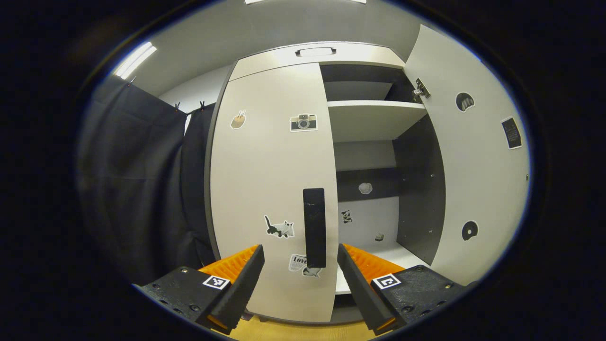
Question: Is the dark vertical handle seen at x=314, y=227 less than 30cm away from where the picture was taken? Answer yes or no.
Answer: yes

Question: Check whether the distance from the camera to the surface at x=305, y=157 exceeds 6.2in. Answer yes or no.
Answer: yes

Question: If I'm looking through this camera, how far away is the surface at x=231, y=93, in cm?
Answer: Around 31cm.

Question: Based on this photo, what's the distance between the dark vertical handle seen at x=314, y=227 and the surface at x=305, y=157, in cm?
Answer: That's roughly 13cm.

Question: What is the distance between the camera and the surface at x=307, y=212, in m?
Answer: I'd say 0.20m.

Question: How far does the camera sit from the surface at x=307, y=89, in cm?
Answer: Close to 27cm.

